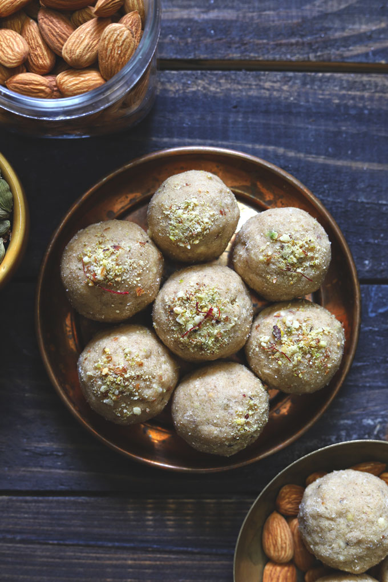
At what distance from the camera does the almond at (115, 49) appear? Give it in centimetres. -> roughly 32.9 cm
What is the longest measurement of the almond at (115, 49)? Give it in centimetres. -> roughly 2.5 cm
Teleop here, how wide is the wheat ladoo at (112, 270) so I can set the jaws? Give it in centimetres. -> roughly 4.7 cm
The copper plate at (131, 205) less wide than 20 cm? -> yes
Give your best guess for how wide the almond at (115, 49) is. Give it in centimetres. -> roughly 1.5 cm
